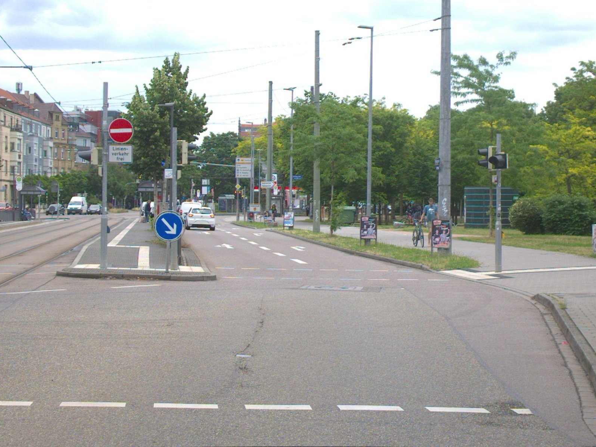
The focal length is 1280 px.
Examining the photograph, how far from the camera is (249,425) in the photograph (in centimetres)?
905

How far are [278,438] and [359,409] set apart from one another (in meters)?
1.57

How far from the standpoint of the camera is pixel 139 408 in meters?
9.67

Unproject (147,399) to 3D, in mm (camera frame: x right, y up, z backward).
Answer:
(-1211, -1400, -10248)

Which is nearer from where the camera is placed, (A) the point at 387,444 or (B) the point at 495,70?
(A) the point at 387,444

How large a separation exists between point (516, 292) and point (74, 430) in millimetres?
18278

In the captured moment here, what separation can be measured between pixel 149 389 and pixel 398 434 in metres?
2.75

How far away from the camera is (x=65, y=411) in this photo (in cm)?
946

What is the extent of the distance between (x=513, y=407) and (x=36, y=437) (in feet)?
13.4

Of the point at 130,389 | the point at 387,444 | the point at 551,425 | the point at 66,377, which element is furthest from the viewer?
the point at 66,377

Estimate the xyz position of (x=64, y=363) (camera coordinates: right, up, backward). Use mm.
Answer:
(-2262, -1346, -12349)

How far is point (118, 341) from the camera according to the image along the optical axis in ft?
47.8

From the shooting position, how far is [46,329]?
15755 millimetres

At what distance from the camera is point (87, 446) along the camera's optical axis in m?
8.05

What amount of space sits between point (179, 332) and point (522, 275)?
16.6m

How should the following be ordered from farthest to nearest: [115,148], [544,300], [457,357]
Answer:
[115,148] > [544,300] > [457,357]

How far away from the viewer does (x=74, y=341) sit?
47.2ft

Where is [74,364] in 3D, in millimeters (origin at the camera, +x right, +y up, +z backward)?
(-2170, -1359, -12368)

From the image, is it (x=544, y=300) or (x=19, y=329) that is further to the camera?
(x=544, y=300)

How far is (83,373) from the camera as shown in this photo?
1168 centimetres

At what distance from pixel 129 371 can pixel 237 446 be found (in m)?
3.80

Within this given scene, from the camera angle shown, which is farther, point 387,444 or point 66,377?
point 66,377

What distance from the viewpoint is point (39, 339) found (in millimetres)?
14484
